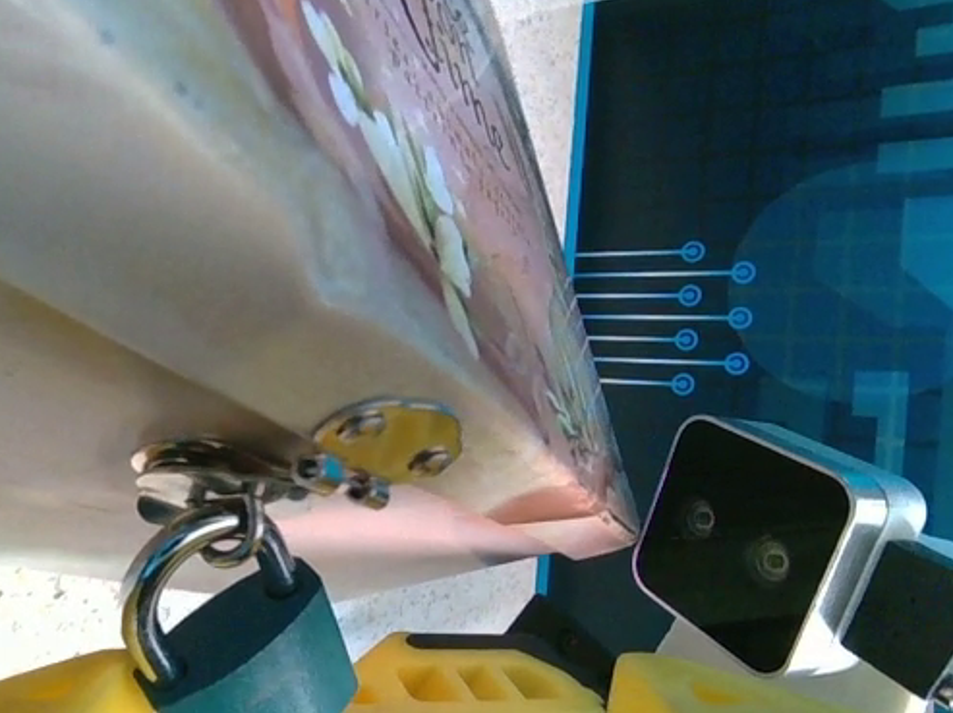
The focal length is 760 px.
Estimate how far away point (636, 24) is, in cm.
65.6
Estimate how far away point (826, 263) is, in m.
0.573
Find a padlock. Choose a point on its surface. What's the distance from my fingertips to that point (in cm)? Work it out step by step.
Where the fingertips would meet: pixel (379, 690), depth ≈ 9.3 cm
Padlock: pixel (250, 677), depth ≈ 9.2 cm
Forward = object depth - fingertip depth = 9.2 - 9.3 = -0.1 cm
Right of the fingertips ≈ -1.6 cm
Down from the fingertips ≈ -0.2 cm
Total distance = √(forward² + right² + down²) = √((-0.1)² + (-1.6)² + (-0.2)²) = 1.6 cm
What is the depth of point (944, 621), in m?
0.124
